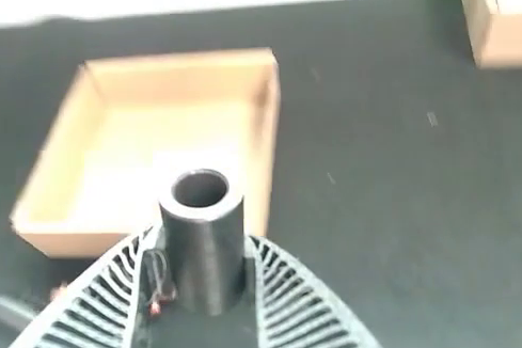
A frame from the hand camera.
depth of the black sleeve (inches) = 4.0
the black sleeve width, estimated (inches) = 0.7
